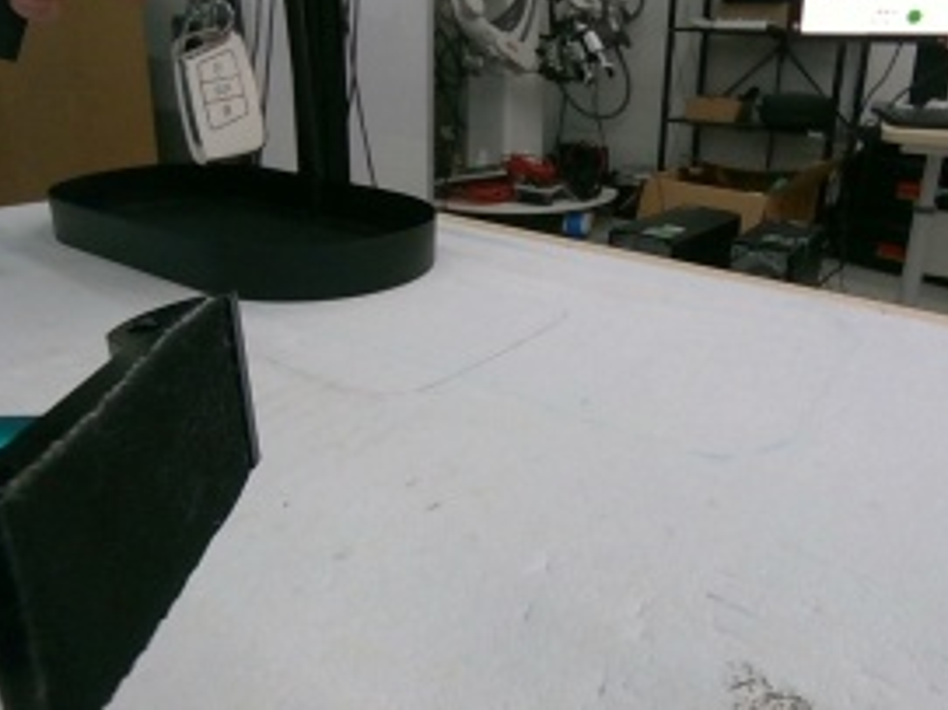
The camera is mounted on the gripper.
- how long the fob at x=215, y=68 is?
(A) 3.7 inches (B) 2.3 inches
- B
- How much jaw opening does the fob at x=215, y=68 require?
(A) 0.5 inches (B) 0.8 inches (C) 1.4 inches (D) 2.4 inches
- C
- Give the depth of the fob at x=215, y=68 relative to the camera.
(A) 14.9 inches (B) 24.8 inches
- A
